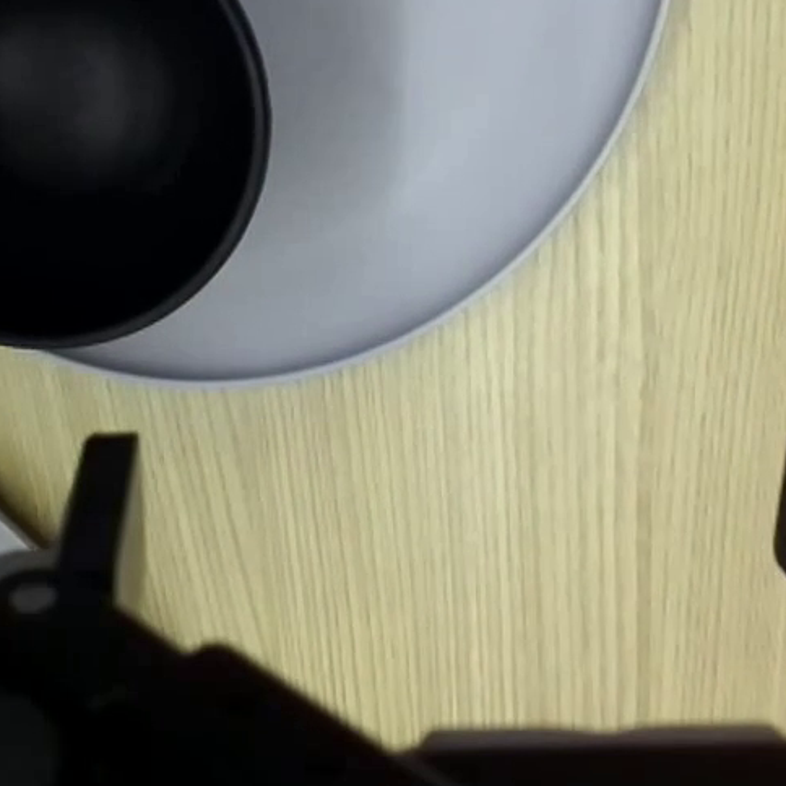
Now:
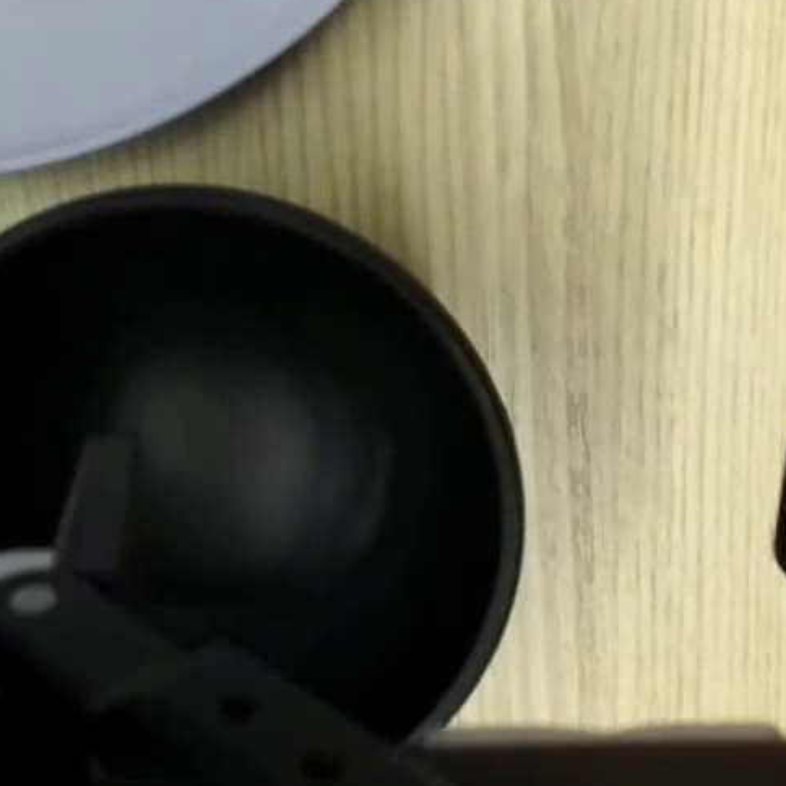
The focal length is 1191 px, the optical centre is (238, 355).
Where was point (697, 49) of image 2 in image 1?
[732, 283]
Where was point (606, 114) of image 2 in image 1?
[670, 323]
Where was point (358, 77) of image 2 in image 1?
[506, 300]
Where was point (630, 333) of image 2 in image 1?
[680, 456]
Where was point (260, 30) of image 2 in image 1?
[443, 275]
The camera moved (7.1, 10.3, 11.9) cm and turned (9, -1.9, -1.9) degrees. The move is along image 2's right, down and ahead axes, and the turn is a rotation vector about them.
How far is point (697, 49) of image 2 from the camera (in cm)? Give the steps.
In image 1: (732, 283)
Lens distortion: small
Without the rotation = (732, 283) rotated by (-9, 1.9, 1.9) degrees = (780, 488)
Parallax in y = 488 − 49 = 439 px
Pixels from centre = 488 − 355 = 133 px
Depth = (focal length × move down − pixels from centre × move ahead) ÷ parallax = (1191 × 10.3 − 133 × 11.9) ÷ 439 = (12267.3 − 1582.7) ÷ 439 = 10684.6 ÷ 439 = 24.3 cm
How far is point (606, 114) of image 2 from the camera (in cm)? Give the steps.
In image 1: (670, 323)
Lens distortion: small
Without the rotation = (670, 323) rotated by (-9, 1.9, 1.9) degrees = (717, 527)
Parallax in y = 527 − 114 = 413 px
Pixels from centre = 527 − 355 = 172 px
Depth = (focal length × move down − pixels from centre × move ahead) ÷ parallax = (1191 × 10.3 − 172 × 11.9) ÷ 413 = (12267.3 − 2046.8) ÷ 413 = 10220.5 ÷ 413 = 24.7 cm
